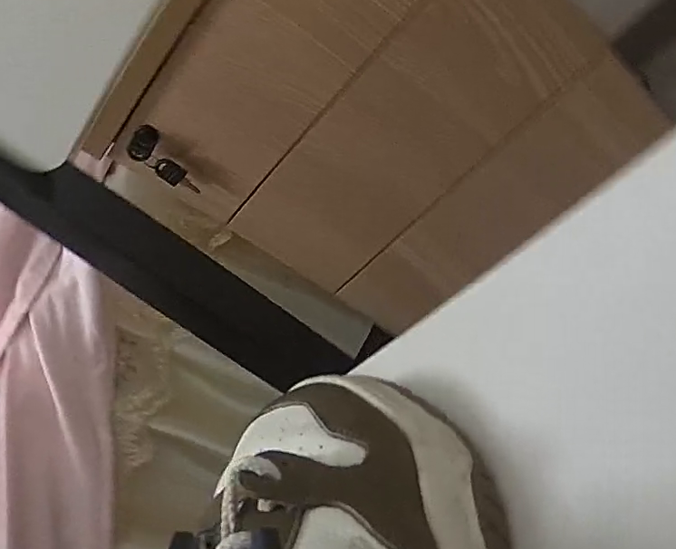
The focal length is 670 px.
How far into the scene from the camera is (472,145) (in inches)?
24.69

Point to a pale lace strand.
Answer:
(236, 544)

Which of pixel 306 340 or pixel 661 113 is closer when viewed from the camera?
pixel 306 340

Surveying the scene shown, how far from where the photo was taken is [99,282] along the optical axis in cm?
68.6

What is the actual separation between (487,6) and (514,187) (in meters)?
0.186

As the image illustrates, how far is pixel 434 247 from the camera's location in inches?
27.81

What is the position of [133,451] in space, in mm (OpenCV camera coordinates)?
(-191, 165, 600)

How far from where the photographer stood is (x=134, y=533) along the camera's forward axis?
55.1 centimetres

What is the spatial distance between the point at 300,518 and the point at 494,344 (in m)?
0.138

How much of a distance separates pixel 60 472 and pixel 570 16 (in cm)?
59.7

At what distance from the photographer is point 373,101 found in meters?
0.605

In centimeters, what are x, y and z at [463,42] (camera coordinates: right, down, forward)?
(11.3, -20.3, 56.1)

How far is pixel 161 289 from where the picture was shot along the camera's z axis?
340 mm

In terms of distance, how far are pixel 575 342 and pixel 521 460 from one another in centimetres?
4.6

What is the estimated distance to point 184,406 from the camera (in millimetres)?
677

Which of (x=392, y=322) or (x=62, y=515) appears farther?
(x=392, y=322)

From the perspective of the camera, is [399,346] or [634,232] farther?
[399,346]

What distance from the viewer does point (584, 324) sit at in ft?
0.768
